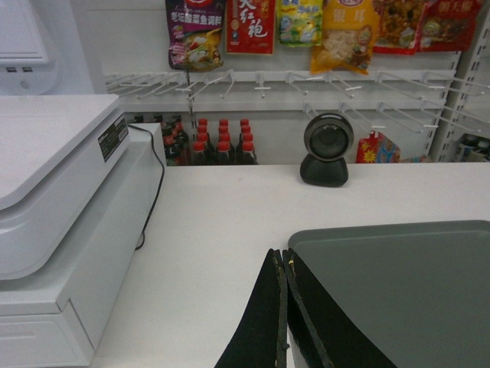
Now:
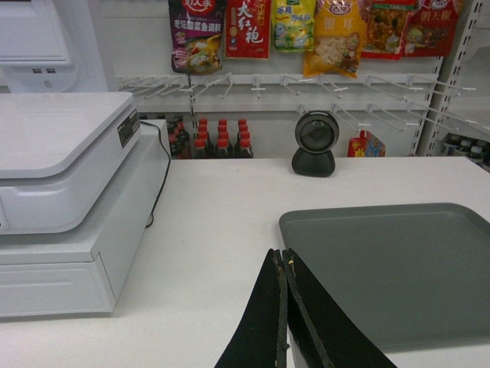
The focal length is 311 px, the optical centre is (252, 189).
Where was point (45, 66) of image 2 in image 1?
[20, 64]
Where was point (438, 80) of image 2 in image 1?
[455, 77]
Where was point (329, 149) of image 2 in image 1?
[342, 156]
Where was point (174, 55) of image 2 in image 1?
[171, 51]
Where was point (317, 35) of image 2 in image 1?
[325, 28]
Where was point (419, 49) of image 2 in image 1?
[435, 43]
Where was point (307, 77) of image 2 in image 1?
[314, 74]
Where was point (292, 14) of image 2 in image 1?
[298, 5]
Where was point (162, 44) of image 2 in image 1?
[159, 38]
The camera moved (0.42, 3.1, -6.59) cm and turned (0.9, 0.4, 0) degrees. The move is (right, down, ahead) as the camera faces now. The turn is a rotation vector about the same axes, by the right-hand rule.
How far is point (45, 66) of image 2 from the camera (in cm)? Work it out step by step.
Same point in image 1: (20, 64)
Lens distortion: small
Without the rotation = (20, 64) rotated by (-0.9, -0.4, 0) degrees = (18, 69)
Disparity in x = 18 - 45 = -27 px
Pixels from centre = 18 - 252 = -234 px
Depth = (focal length · move right - pixels from centre · move ahead) / disparity = (311 · 0.42 - (-234) · (-6.59)) / (-27) = (130.62 - 1542.06) / (-27) = -1411.44 / (-27) = 52.3 cm
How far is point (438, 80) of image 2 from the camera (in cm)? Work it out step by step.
Same point in image 1: (455, 77)
Lens distortion: small
Without the rotation = (455, 77) rotated by (-0.9, -0.4, 0) degrees = (451, 83)
Disparity in x = 451 - 438 = 13 px
Pixels from centre = 451 - 252 = 199 px
Depth = (focal length · move right - pixels from centre · move ahead) / disparity = (311 · 0.42 - 199 · (-6.59)) / 13 = (130.62 - (-1311.41)) / 13 = 1442.03 / 13 = 110.9 cm
